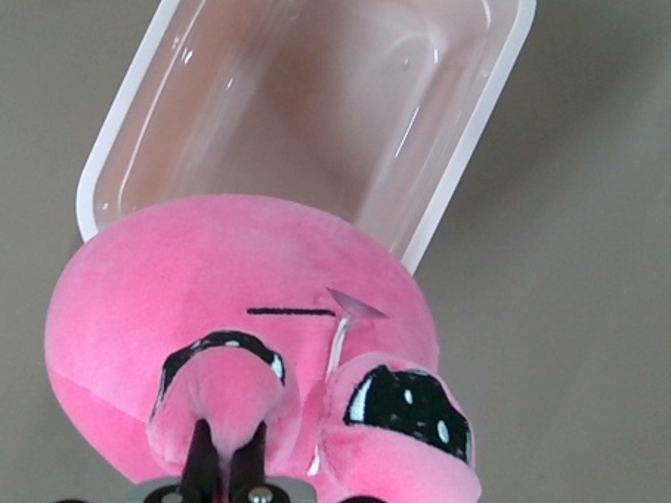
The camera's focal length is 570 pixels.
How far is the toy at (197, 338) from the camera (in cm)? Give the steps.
Actual span ≈ 15.7 cm
Edge pixels: (50, 314), (438, 378)
Apparent span = √((438 − 50)² + (378 − 314)²) = 393 px
Distance from the camera = focal length × actual span ÷ apparent span = 570 × 15.7 ÷ 393 = 22.8 cm
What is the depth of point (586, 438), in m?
0.518
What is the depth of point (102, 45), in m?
0.533
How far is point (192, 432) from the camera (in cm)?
15.3
